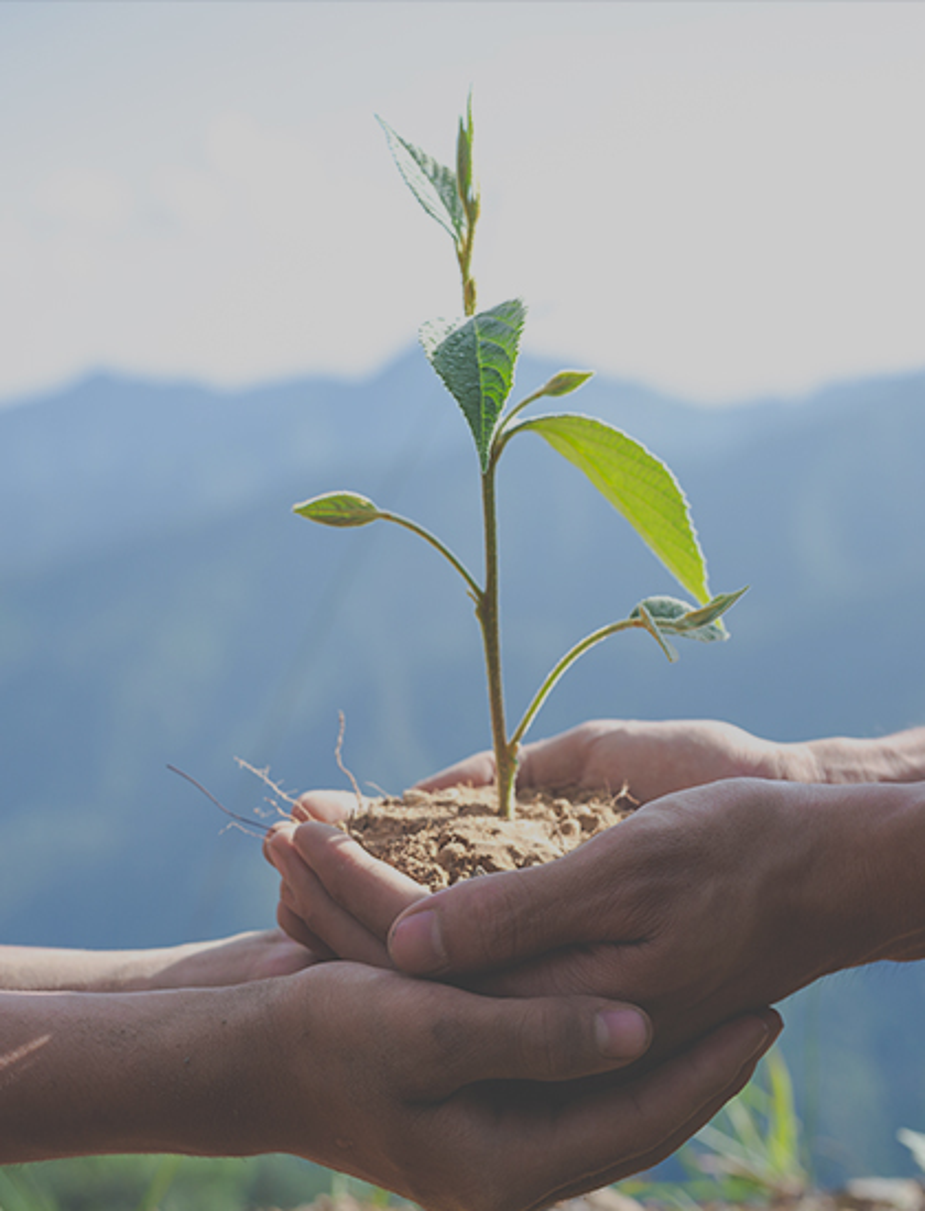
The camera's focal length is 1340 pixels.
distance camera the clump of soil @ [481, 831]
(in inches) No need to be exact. Estimated at 14 in.
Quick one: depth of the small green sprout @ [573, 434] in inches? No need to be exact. About 14 in.
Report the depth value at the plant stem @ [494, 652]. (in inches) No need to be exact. I'd say 14 in.
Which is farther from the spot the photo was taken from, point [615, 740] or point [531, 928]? My answer is point [615, 740].
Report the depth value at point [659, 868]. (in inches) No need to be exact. 12 in.
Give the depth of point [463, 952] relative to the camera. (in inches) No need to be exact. About 12 in.
